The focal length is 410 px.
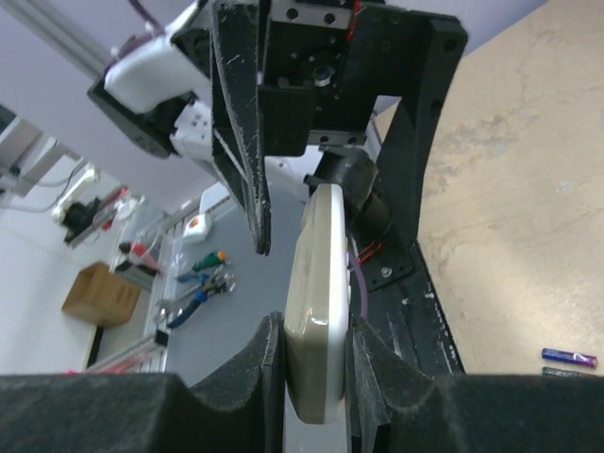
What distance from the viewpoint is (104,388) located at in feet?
0.110

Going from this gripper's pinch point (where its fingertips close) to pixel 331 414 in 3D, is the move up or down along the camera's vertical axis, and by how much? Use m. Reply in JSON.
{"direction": "down", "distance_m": 0.029}

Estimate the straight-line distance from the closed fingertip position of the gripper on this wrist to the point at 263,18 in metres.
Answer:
0.149

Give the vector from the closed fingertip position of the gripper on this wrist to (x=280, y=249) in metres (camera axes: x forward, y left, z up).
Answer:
(0.560, 0.042, -0.012)

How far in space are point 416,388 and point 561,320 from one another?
1.389ft

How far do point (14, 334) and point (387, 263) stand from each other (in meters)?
2.425

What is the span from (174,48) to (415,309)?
375 millimetres

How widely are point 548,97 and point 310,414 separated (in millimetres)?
567

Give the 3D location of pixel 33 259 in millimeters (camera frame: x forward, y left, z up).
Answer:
(2515, 1598, -195)

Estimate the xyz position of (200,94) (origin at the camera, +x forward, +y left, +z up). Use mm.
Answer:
(539, 130, 170)

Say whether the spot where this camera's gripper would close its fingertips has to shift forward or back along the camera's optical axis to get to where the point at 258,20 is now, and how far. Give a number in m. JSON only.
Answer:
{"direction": "forward", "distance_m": 0.042}

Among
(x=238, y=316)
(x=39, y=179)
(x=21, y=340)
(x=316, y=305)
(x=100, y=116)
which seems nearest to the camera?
(x=316, y=305)

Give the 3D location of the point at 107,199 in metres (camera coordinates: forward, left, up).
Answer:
(1.531, 0.708, 0.097)

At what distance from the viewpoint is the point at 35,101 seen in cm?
84.2

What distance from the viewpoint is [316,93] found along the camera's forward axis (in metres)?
0.239

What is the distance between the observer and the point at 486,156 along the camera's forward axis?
0.540 meters

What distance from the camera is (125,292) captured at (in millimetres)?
2600

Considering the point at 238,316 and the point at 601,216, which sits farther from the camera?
the point at 238,316

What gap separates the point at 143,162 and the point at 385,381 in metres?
0.981

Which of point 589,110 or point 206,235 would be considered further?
point 206,235

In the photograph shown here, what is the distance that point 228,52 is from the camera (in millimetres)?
195

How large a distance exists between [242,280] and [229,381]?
0.664m

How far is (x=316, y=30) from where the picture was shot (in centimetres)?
22.2

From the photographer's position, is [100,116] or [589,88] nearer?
[589,88]

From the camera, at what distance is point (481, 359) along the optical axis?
409mm

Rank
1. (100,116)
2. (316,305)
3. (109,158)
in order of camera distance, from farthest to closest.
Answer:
(109,158)
(100,116)
(316,305)

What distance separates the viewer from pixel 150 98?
0.466 metres
